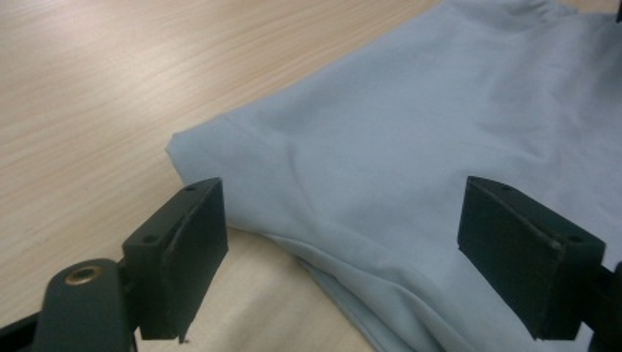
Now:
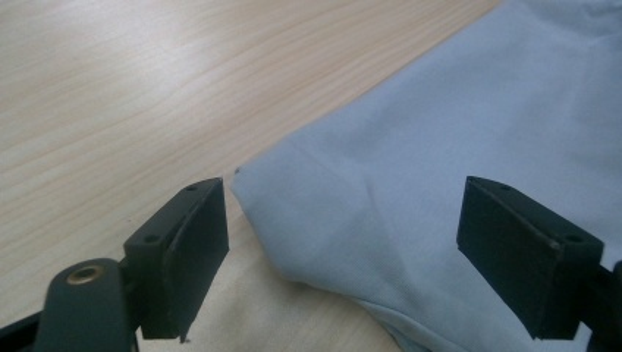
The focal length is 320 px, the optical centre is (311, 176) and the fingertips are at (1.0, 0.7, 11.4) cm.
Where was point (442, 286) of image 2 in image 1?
[345, 223]
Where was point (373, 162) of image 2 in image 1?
[300, 133]
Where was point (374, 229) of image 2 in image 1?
[290, 180]
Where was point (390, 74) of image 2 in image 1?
[327, 66]
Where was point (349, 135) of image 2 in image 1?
[278, 112]
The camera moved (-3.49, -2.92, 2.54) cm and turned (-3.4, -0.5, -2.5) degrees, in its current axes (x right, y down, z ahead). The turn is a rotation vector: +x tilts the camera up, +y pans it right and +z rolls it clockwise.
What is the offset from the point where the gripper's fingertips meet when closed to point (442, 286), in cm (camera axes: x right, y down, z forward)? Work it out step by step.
Same point in image 1: (345, 223)
Lens distortion: small
Corrected for the turn = (345, 223) rotated by (3.4, 0.5, 2.5) degrees = (346, 205)
Parallax in x = 346 - 442 = -96 px
Pixels from centre = 346 - 311 = 35 px
Depth = (focal length * move right - pixels from centre * move ahead) / parallax = (320 * (-3.49) - 35 * 2.54) / (-96) = (-1116.8 - 88.9) / (-96) = -1205.7 / (-96) = 12.6 cm
Right of the camera = (x - centre x) * depth / focal length = (442 - 311) * 12.6 / 320 = 5.2 cm
Down from the camera = (y - centre y) * depth / focal length = (286 - 176) * 12.6 / 320 = 4.3 cm
From the fingertips = (right, down, depth) - fingertips = (5.2, 4.3, 12.6) - (1.0, 0.7, 11.4) = (4.2, 3.6, 1.2) cm
Is that point where the fingertips would close? no
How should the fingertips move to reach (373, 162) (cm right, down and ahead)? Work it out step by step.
Same point in image 1: (300, 133)
Lens distortion: small
Corrected for the turn = (300, 133) rotated by (3.4, 0.5, 2.5) degrees = (305, 113)
Parallax in x = 305 - 373 = -68 px
Pixels from centre = 305 - 311 = -6 px
Depth = (focal length * move right - pixels from centre * move ahead) / parallax = (320 * (-3.49) - (-6) * 2.54) / (-68) = (-1116.8 - (-15.24)) / (-68) = -1101.56 / (-68) = 16.2 cm
Right of the camera = (x - centre x) * depth / focal length = (373 - 311) * 16.2 / 320 = 3.1 cm
Down from the camera = (y - centre y) * depth / focal length = (162 - 176) * 16.2 / 320 = -0.7 cm
From the fingertips = (right, down, depth) - fingertips = (3.1, -0.7, 16.2) - (1.0, 0.7, 11.4) = (2.1, -1.4, 4.8) cm
Is that point where the fingertips would close? no
